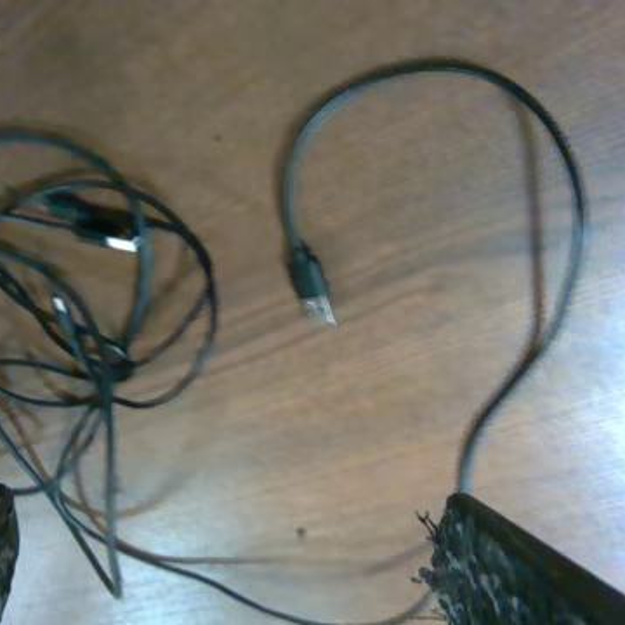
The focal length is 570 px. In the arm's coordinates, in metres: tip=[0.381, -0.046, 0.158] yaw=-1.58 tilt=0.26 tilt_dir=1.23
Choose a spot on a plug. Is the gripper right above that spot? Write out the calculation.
Plug: at (304, 269)
Spot straight below the gripper: (327, 269)
Offset right in the picture ≈ -0.010 m
Offset up in the picture ≈ 0.000 m
Picture right, in the arm's axes = (cos(yaw), sin(yaw)) = (cos(-1.58), sin(-1.58)) = (-0.009, -1.000)
Picture up, in the arm's axes = (-sin(yaw), cos(yaw)) = (1.000, -0.009)
Move = offset right * picture right + offset up * picture up = -0.010 * (-0.009, -1.000) + 0.000 * (1.000, -0.009) = (0.000, 0.010) m
Target = tip + move = (0.381, -0.046) + (0.000, 0.010) = (0.381, -0.036) m
Length of the move = sqrt(0.000^2 + 0.010^2) = 0.010 m
Lined up (within 0.02 m)? 0.010 < 0.02, so yes
